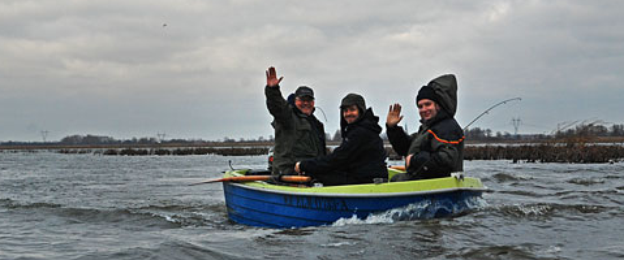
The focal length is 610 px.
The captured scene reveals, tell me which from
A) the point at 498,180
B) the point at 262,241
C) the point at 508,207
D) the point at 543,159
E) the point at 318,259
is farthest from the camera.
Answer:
the point at 543,159

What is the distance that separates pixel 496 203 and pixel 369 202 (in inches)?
198

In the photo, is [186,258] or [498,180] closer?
[186,258]

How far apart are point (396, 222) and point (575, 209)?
4.30m

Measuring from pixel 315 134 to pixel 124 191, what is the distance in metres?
10.5

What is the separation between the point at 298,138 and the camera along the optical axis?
9593mm

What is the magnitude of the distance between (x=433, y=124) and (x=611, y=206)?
16.7ft

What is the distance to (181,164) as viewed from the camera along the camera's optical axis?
38558 millimetres

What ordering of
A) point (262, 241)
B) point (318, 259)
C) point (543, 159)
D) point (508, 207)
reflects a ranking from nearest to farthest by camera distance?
point (318, 259) < point (262, 241) < point (508, 207) < point (543, 159)

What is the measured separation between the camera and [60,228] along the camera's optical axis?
10.6 metres

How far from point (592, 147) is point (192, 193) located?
69.9 feet

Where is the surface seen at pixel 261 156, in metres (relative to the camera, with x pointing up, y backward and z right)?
(-2.39, -55.03, -4.54)

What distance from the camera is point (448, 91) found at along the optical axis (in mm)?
8301

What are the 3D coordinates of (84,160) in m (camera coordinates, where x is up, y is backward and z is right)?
(-2.39, -48.58, -17.83)

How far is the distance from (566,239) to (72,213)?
972 centimetres

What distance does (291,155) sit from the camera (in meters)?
9.66

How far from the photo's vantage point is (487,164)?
3010cm

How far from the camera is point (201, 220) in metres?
11.5

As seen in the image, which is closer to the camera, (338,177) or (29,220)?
(338,177)

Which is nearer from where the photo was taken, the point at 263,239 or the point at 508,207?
the point at 263,239

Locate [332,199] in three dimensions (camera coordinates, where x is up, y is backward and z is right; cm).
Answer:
(-94, -827, 28)

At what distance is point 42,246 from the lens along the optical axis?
8.46 metres

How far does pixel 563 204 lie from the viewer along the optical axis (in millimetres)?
11346
